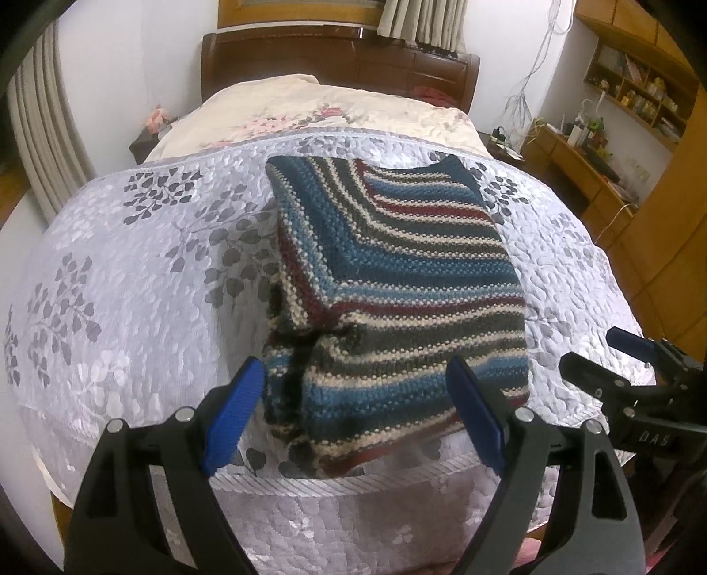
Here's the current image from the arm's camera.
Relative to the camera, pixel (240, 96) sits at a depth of 106.4 centimeters.
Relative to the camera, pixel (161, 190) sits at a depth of 38.5 centimeters.
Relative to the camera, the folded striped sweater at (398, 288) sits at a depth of 19.9 centimeters.
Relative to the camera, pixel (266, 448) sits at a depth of 19.3 centimeters.
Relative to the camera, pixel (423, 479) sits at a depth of 20.0 centimeters.
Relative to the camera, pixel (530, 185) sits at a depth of 47.6 centimeters.
